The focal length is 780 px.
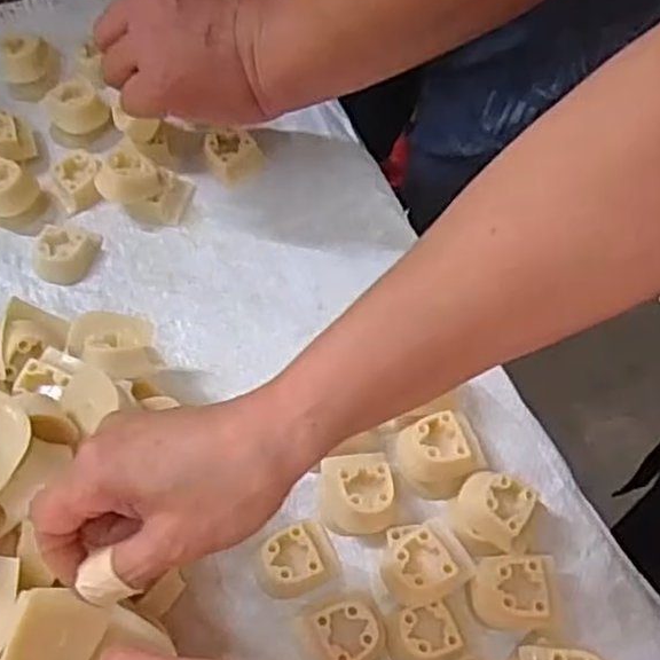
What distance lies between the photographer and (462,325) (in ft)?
0.933

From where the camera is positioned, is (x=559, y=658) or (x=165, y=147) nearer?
(x=559, y=658)

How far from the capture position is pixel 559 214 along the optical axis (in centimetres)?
27.4

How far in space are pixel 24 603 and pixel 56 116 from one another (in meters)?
0.379

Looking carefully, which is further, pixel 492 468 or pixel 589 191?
pixel 492 468

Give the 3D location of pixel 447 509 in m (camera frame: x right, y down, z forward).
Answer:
(0.068, 0.106, 0.455)

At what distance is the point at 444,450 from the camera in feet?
1.442

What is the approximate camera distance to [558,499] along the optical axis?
18.20 inches

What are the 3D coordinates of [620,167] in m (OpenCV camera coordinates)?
(0.094, -0.052, 0.272)

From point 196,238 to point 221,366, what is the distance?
0.332ft

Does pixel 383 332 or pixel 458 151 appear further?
pixel 458 151

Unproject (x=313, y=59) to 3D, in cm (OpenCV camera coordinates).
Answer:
(-1.0, -13.5, 41.5)

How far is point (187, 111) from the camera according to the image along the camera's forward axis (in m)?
0.470

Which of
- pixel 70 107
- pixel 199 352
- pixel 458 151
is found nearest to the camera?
pixel 199 352

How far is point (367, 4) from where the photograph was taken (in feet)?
1.221

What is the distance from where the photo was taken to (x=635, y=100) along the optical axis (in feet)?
0.906

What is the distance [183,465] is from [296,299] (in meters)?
0.265

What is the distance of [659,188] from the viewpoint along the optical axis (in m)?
0.274

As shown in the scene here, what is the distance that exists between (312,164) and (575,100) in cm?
30.6

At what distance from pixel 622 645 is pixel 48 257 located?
0.419 meters

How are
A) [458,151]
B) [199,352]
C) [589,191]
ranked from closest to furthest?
1. [589,191]
2. [199,352]
3. [458,151]

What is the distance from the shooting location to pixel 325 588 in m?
0.431

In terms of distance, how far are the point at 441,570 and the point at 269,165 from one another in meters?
0.310
